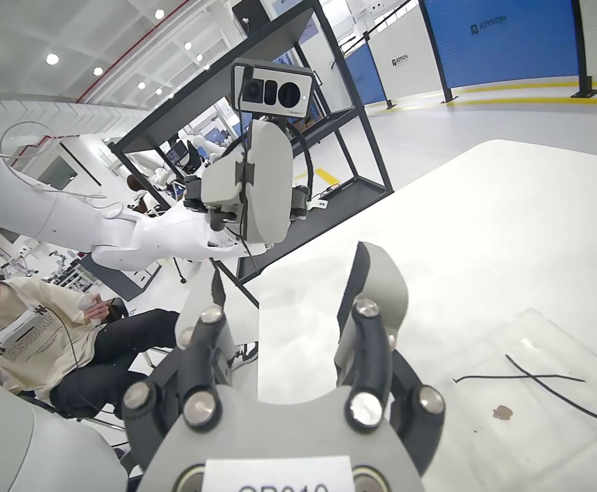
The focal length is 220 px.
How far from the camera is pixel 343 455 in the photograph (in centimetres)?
5.1

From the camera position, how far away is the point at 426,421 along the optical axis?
0.199ft

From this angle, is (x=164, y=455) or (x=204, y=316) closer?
(x=164, y=455)

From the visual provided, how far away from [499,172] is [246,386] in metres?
1.092

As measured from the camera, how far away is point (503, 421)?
16.3 cm

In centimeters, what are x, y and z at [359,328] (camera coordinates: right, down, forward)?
(2.2, 2.5, 7.4)

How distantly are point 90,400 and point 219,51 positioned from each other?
5758 mm

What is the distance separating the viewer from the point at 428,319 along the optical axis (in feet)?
0.828

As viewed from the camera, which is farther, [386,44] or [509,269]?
[386,44]

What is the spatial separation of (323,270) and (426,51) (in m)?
3.030

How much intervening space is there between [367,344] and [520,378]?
214 mm

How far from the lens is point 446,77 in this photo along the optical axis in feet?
6.653

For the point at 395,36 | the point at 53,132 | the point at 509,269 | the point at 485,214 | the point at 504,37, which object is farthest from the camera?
the point at 53,132

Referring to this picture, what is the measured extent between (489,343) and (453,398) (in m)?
0.064

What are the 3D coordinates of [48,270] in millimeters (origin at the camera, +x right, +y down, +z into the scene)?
(-3921, 253, 3411)

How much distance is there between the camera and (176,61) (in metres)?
4.102

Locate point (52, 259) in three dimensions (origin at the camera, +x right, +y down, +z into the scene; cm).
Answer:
(-392.6, 8.2, 346.6)

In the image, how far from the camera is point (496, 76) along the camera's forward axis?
1.618 m

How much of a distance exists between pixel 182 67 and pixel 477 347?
6.082 metres

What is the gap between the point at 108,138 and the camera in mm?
4323

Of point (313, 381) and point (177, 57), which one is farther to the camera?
point (177, 57)

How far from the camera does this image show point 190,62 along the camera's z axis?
420.6 cm

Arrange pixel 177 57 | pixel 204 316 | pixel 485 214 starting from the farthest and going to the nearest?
pixel 177 57 > pixel 485 214 > pixel 204 316
